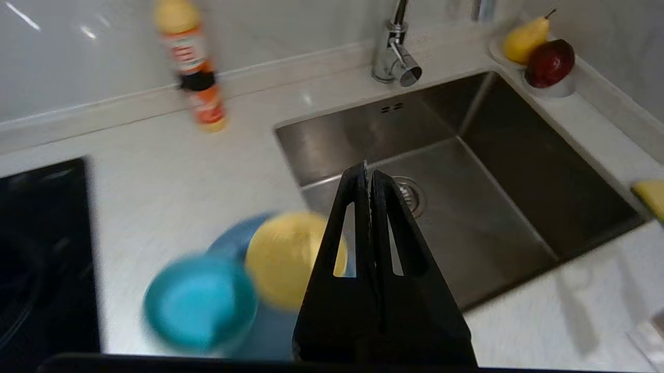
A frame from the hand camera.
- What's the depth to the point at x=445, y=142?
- The camera is 34.9 inches from the point at x=445, y=142.
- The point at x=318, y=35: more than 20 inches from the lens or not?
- yes
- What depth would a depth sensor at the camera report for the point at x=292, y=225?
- Estimated at 18.0 inches.
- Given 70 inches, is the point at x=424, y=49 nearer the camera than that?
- yes
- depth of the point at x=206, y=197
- Somewhere near 20.5 inches.
